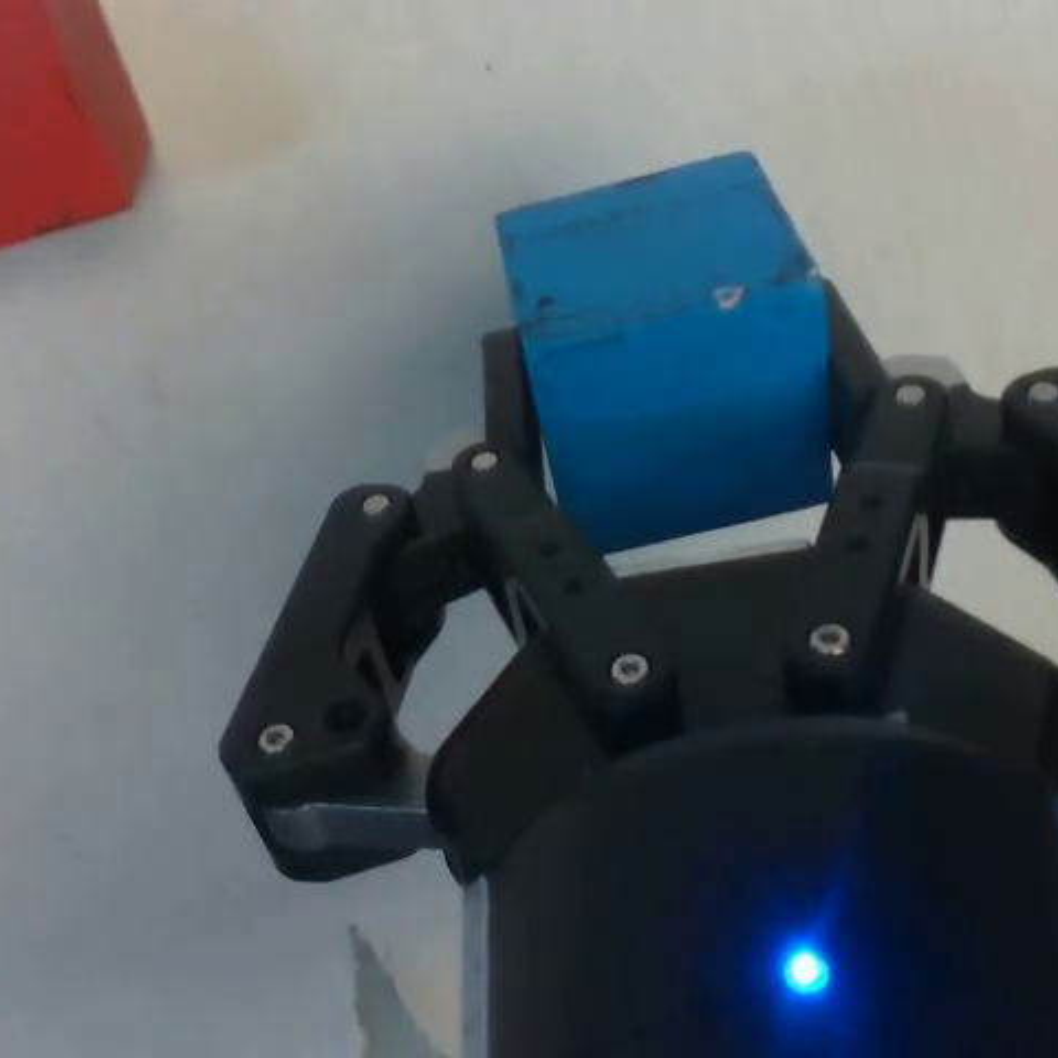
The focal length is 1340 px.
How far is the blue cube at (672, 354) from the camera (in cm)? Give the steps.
True span ≈ 4.5 cm
Edge pixels: (531, 387), (827, 318)
Span in pixels = √((827 - 531)² + (387 - 318)²) = 304 px
Distance = focal length · true span / span in pixels = 1340 · 4.5 / 304 = 19.8 cm
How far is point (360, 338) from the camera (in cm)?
35.3
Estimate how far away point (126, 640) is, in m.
0.399
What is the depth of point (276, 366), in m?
0.355
